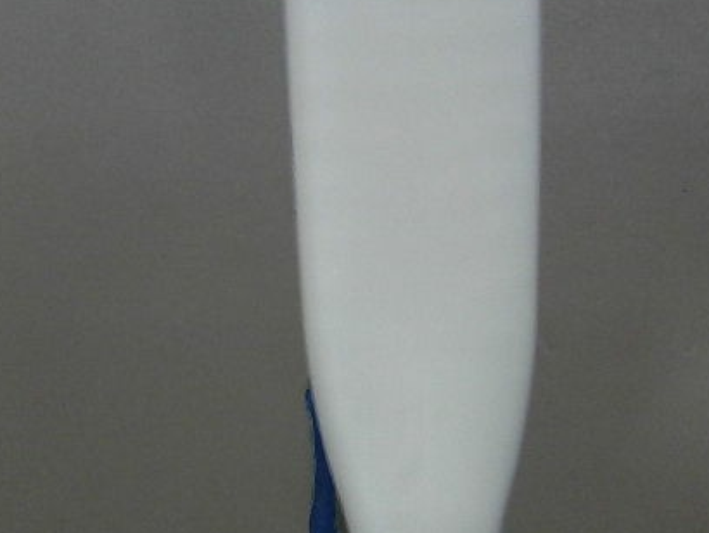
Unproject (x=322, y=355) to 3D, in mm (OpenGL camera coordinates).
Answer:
(-5, -13, -118)

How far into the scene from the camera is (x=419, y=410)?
11.6 centimetres

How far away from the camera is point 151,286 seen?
282mm

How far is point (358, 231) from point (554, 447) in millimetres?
184

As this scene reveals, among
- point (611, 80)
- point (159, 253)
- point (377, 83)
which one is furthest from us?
point (159, 253)

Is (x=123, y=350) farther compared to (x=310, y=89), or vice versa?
(x=123, y=350)

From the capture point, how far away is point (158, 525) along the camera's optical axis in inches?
11.55

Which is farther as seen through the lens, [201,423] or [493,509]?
[201,423]

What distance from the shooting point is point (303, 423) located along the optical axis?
281 mm

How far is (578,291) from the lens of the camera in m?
0.26

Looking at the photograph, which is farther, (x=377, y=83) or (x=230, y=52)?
(x=230, y=52)

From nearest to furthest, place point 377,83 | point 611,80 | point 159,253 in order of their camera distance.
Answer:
point 377,83 < point 611,80 < point 159,253

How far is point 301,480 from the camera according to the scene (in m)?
0.28

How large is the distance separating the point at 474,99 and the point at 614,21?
0.540 feet

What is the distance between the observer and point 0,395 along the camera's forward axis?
29.4cm

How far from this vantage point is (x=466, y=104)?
0.11 m

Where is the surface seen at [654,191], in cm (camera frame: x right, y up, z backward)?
(9.6, 2.4, -25.6)

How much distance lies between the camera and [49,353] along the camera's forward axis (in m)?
0.29

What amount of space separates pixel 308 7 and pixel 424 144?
0.083 ft

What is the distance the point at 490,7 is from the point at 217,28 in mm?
176

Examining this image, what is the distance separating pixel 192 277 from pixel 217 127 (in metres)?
0.05

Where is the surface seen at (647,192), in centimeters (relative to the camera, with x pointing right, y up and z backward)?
(9.4, 2.4, -25.7)

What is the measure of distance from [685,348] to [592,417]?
0.124 feet
